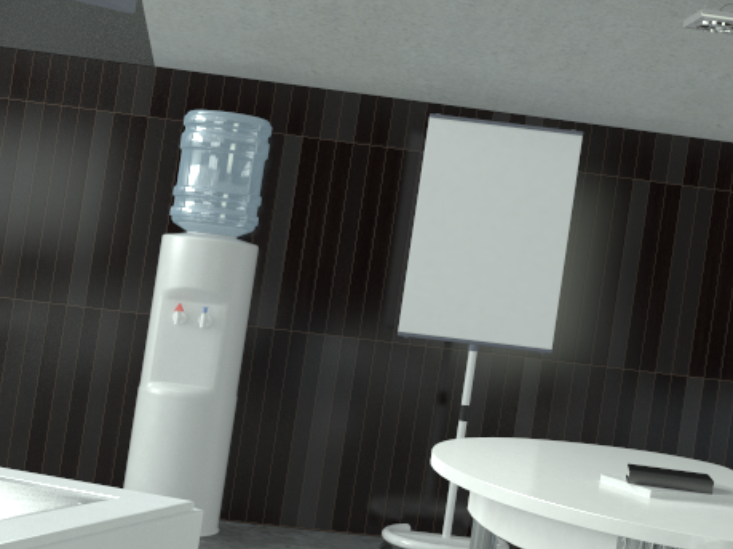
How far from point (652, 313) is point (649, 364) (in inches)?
9.3

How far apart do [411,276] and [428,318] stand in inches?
7.6

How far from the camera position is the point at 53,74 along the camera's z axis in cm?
633

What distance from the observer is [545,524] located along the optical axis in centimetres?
291

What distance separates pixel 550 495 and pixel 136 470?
3380mm

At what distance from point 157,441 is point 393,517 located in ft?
3.94

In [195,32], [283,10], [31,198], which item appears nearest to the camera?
[283,10]

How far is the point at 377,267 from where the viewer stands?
21.0 ft

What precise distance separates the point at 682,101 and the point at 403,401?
1817 millimetres

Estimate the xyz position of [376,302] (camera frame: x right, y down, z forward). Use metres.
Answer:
(0.04, 0.13, 6.41)

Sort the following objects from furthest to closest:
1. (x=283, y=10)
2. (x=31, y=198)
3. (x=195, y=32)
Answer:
(x=31, y=198)
(x=195, y=32)
(x=283, y=10)

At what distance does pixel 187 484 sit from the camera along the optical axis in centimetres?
589

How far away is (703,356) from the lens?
6512 mm

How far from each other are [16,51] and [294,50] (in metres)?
1.31

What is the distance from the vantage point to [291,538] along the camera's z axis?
6.14 metres

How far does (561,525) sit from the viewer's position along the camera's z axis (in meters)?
2.87

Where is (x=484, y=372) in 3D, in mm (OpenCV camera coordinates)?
(539, 447, 6442)

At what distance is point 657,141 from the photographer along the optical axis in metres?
6.51

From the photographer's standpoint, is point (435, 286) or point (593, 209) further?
point (593, 209)

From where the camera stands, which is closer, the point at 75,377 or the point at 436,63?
the point at 436,63

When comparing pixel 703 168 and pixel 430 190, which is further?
pixel 703 168

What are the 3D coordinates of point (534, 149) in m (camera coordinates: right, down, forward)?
(0.72, -0.54, 6.05)

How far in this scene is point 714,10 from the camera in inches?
179
